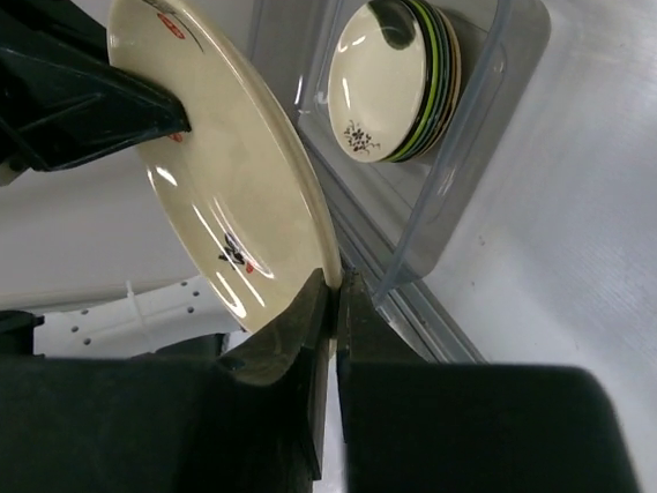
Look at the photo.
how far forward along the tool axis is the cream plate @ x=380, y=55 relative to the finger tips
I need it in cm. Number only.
30.8

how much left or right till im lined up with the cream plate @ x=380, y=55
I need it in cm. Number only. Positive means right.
2.7

